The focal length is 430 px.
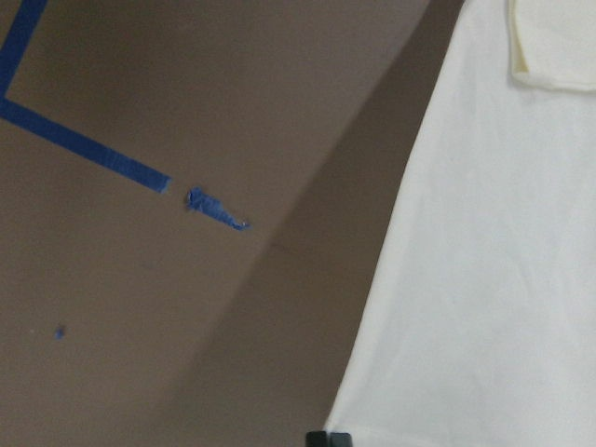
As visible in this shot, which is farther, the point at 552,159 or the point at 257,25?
the point at 552,159

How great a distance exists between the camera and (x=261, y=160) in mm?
232

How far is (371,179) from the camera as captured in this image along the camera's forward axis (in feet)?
0.79

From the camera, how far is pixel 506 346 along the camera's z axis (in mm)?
268

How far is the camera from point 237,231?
236mm

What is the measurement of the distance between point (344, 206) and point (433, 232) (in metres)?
0.06

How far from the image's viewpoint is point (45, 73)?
212mm

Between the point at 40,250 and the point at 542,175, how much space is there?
281 mm

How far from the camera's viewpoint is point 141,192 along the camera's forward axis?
0.743ft

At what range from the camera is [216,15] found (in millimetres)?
218

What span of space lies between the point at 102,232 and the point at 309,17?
0.510 feet

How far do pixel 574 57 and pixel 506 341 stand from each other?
0.17 meters

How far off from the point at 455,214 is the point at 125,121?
18.8cm

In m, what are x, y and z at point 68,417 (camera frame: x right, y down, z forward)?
(-0.128, 0.106, 0.240)

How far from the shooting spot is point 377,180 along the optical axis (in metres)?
0.24

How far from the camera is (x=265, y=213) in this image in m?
0.24

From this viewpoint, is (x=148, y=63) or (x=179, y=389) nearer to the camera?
(x=148, y=63)

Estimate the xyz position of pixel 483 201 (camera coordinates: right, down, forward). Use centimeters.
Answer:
(10.7, -1.4, 25.1)

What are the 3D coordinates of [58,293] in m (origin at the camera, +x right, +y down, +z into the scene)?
(-0.127, 0.036, 0.229)

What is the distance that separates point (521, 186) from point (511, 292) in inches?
2.55
